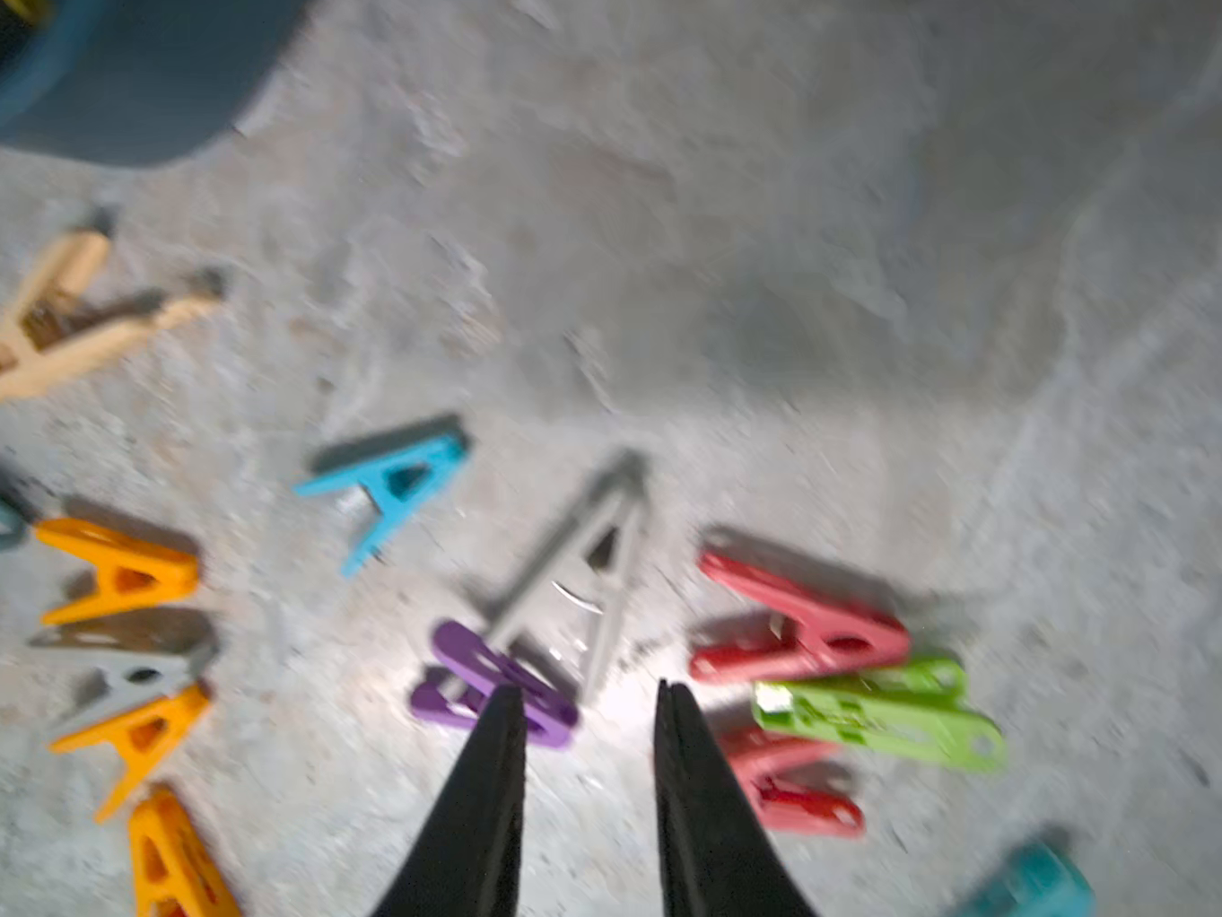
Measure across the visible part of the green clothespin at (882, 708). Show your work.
Real size ≈ 2.1 cm
Edges: (874, 749), (891, 667)
Size in the image = √((891 - 874)² + (749 - 667)²) = 84 px
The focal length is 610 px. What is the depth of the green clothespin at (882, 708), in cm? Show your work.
Distance from the camera = focal length · real size / size in the image = 610 · 2.1 / 84 = 15.2 cm
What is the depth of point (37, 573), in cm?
19.1
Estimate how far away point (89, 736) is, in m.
0.183
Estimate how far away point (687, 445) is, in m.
0.169
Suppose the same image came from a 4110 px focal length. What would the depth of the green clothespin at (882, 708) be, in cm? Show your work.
Distance from the camera = focal length · real size / size in the image = 4110 · 2.1 / 84 = 102.8 cm
